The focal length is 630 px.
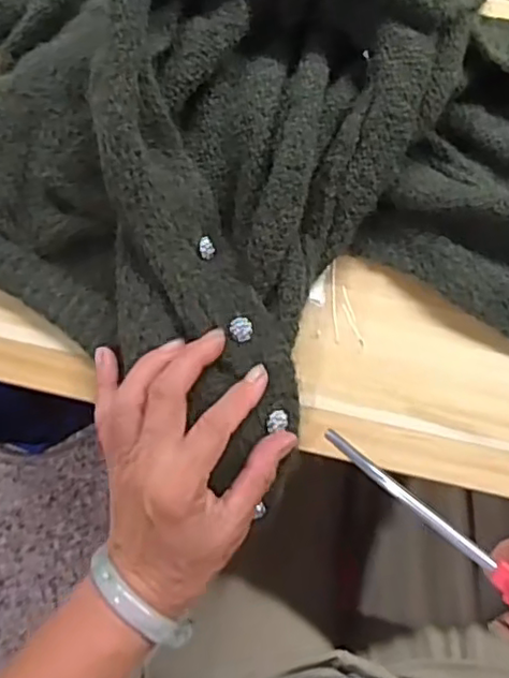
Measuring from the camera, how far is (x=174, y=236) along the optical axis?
0.396m

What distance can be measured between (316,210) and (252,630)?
11.75 inches

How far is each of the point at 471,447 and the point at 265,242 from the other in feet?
0.595

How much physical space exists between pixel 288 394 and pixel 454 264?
138 mm

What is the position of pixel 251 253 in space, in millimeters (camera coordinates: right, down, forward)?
(-1, -56, 395)

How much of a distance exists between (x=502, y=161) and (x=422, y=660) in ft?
1.176

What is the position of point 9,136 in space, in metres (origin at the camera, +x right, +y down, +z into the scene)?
(-0.166, -0.139, 0.425)

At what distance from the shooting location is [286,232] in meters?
0.393

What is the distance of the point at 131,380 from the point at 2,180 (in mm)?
167

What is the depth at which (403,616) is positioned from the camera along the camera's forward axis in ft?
1.687

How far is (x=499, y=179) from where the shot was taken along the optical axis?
0.443m

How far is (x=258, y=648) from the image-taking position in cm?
49.8

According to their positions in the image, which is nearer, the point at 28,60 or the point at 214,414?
the point at 214,414

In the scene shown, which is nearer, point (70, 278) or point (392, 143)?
point (392, 143)

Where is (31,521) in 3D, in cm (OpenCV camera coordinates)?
(-33.7, 26.3, 109.6)

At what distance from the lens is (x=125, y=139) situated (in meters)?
0.368

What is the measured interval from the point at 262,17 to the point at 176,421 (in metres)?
0.258

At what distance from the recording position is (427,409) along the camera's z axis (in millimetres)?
420

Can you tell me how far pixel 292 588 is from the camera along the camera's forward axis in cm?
56.5

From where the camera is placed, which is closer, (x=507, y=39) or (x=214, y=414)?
(x=214, y=414)

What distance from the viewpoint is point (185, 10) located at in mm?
389
